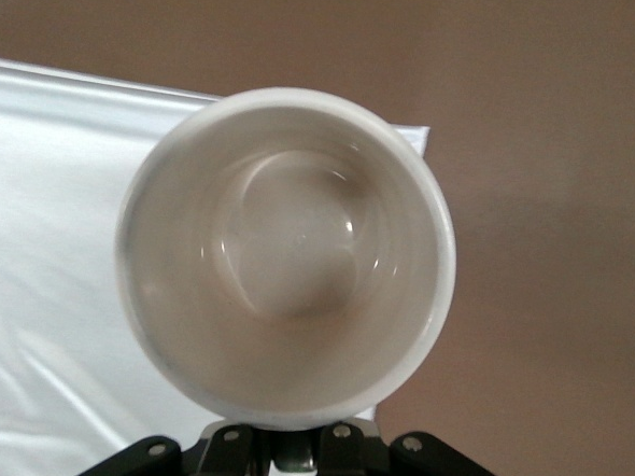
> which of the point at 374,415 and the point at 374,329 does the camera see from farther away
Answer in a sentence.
Of the two, the point at 374,415 and the point at 374,329, the farther is the point at 374,415.
